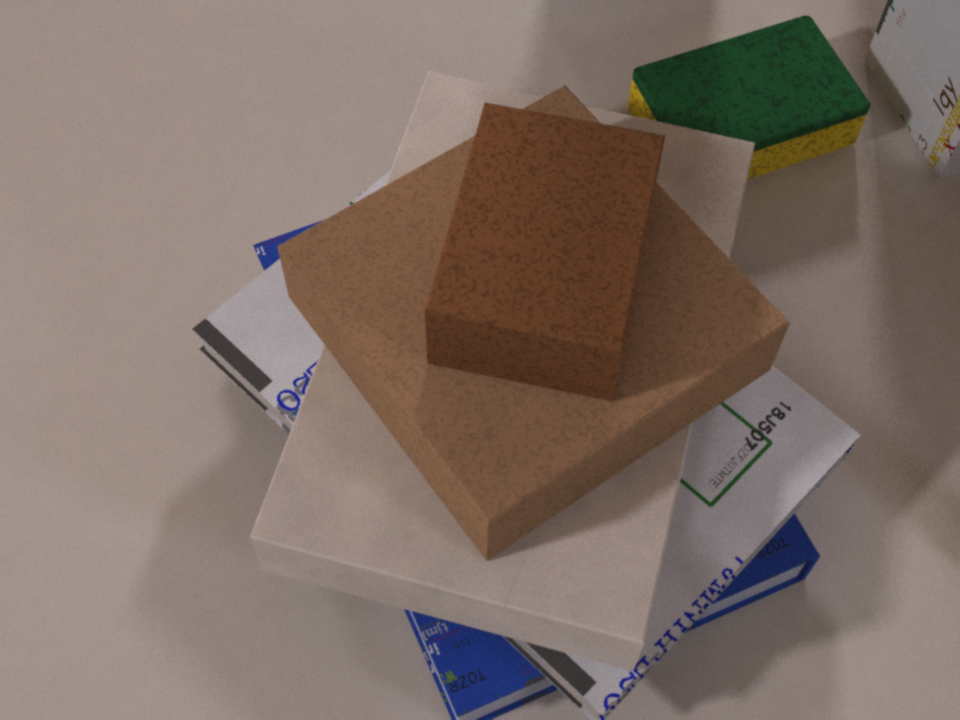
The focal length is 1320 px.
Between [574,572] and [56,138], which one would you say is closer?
[574,572]

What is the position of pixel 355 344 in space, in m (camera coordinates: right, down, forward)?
(-0.038, -0.005, 0.406)

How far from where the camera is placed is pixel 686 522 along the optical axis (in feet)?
1.467

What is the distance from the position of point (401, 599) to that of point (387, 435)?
0.172 feet

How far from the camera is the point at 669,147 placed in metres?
0.484

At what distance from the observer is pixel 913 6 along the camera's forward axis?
0.548 meters

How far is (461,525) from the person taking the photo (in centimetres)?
41.0

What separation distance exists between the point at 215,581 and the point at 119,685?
4.8 cm

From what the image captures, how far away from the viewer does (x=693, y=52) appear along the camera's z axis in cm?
56.5

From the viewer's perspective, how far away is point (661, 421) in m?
0.407

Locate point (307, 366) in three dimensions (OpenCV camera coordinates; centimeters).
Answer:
(-6.2, 0.2, 47.4)

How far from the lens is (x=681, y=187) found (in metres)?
0.475

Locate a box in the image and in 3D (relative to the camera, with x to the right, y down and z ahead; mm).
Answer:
(543, 251), at (18, -31, 384)

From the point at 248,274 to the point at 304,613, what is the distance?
5.76 inches

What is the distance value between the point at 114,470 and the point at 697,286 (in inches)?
9.10

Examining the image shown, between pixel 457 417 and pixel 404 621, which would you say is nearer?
pixel 457 417

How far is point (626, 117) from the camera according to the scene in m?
0.490

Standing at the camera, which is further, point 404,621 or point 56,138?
point 56,138
